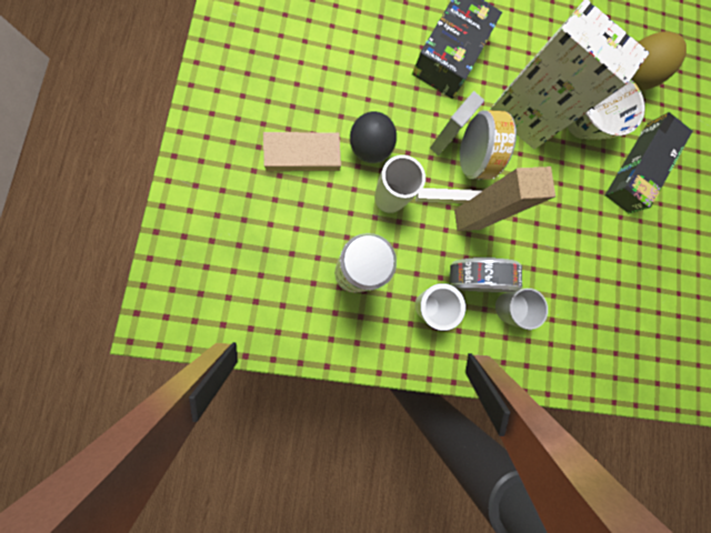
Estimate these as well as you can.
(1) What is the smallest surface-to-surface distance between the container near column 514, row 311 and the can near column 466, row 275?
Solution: 0.6 cm
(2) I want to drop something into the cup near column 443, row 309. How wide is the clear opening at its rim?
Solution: 4.5 cm
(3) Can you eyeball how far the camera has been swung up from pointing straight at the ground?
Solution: 9°
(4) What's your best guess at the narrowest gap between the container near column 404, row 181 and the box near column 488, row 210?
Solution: 7.1 cm
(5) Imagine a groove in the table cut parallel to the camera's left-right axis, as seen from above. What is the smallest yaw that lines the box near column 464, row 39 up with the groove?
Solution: 61°
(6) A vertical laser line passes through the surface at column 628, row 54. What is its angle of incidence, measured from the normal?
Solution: 0°
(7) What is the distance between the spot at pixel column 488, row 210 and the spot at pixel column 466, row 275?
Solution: 8.1 cm
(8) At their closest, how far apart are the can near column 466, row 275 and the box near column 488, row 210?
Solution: 5.0 cm
